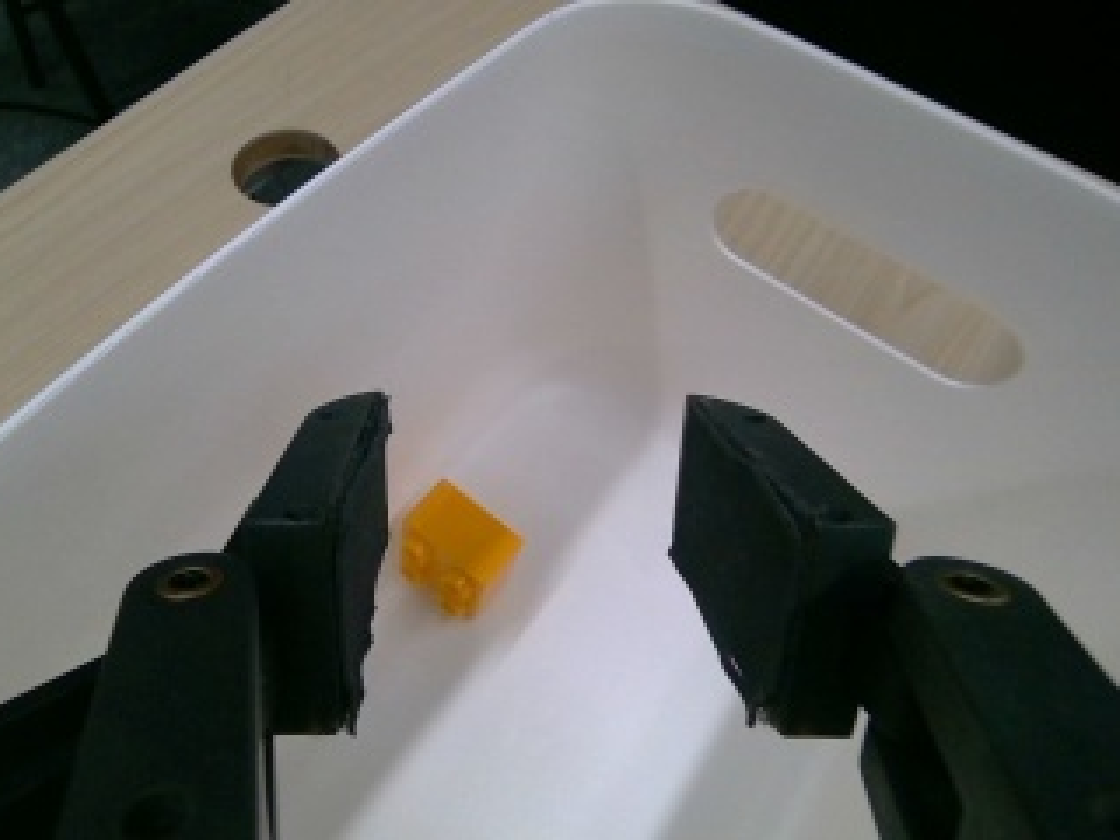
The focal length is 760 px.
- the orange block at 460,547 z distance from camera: 22.2 centimeters
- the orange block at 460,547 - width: 3.3 centimeters
